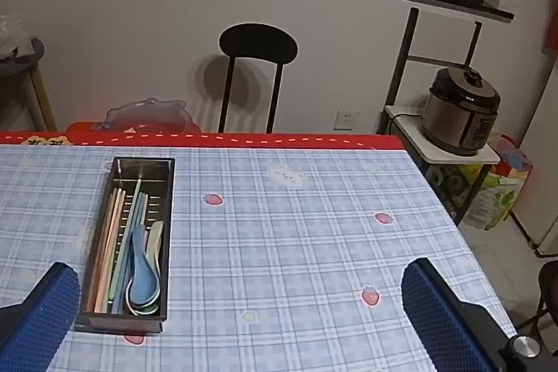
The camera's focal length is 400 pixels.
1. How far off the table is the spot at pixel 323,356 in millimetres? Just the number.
0
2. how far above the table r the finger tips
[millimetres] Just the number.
317
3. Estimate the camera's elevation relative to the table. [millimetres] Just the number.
421
